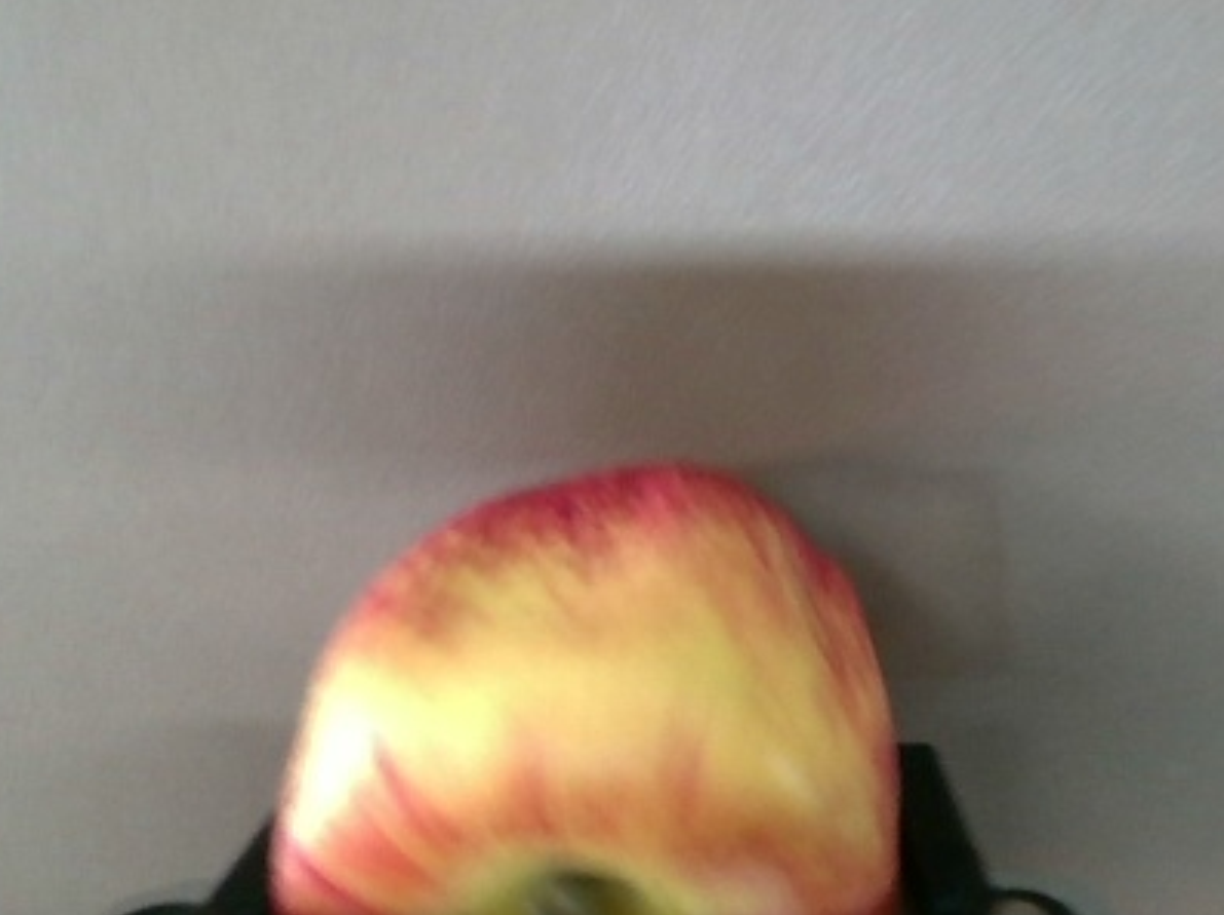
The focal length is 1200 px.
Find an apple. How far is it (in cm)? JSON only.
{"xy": [587, 842], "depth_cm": 11.4}
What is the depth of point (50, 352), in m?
0.169
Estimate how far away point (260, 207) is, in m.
0.165
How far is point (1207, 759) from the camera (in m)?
0.164
